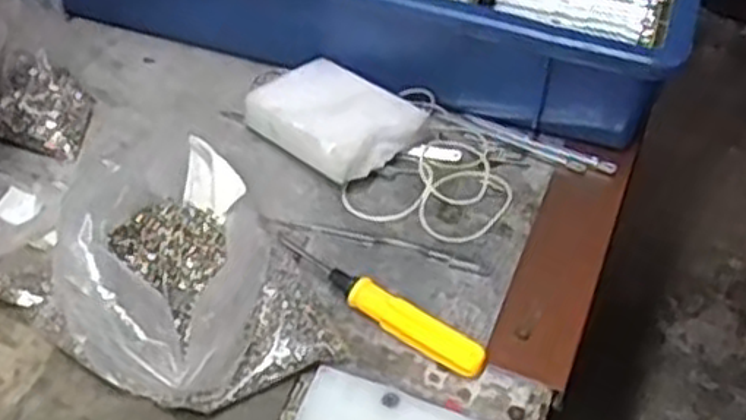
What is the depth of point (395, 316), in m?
0.436
